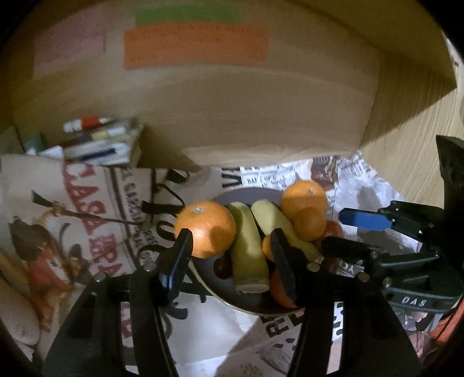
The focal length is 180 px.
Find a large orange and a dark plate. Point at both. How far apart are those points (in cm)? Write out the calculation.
Large orange: pixel (210, 221), depth ≈ 16.1 cm
Dark plate: pixel (260, 304), depth ≈ 14.3 cm
Difference in the image plane ≈ 9.4 cm
Depth difference = 16.1 - 14.3 = 1.8 cm
Distance = sqrt(difference in the image plane^2 + depth difference^2) = sqrt(9.4^2 + 1.8^2) = 9.6 cm
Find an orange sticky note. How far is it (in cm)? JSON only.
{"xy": [170, 43], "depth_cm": 16.5}
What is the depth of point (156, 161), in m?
0.27
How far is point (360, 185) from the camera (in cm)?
35.2
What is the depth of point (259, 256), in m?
0.16
